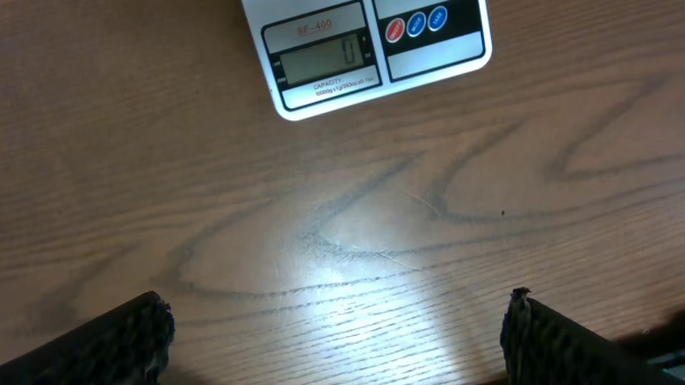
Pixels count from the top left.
the depth at pixel 478,244? Tell me briefly.

The depth is 279 mm.

Determine the distance from pixel 271,39 to pixel 609,314. Tell me briefly.

Close to 333 mm.

How far is pixel 54,117 from where the picture was taken? Tell me briefly.

Depth: 250 mm.

Which of these two is further from the camera: pixel 271,39, pixel 609,314? Tell me briefly.

The farther one is pixel 609,314.

If I'm looking through this camera, how far away is pixel 262,266? Tell me briefly.

273 mm, roughly.

I want to know how far pixel 41,64 is from pixel 262,266. Tell me briefly.

I'd say 207 mm.

